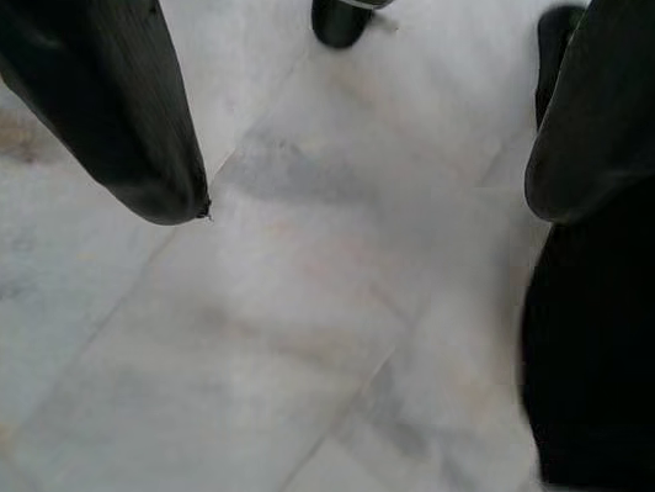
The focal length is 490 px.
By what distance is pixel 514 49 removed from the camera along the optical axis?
1.921 ft

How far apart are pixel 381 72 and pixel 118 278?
400 mm

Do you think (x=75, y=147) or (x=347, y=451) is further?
(x=347, y=451)

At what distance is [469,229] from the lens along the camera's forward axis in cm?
62.3

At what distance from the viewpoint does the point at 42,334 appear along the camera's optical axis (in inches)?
23.90

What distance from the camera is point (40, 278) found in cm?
60.0

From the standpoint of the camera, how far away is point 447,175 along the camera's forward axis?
2.007ft

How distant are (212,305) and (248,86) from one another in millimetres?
265

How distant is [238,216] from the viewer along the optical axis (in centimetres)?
60.1

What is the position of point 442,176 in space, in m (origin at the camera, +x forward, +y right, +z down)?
(0.611, 0.144, -0.087)

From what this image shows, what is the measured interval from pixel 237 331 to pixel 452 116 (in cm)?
37.6

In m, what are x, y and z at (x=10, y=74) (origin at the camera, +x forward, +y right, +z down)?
(0.080, -0.050, -0.027)

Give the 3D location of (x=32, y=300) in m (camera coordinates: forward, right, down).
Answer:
(0.603, -0.353, 0.065)

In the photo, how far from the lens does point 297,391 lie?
63.0 centimetres

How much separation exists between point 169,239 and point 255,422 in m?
0.254

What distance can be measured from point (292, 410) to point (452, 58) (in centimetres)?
48.0

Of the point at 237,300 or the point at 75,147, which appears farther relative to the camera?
the point at 237,300

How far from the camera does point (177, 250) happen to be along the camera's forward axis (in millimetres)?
603

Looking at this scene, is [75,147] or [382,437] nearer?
[75,147]

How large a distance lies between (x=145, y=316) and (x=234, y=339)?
0.111 meters

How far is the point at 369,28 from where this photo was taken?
581 millimetres
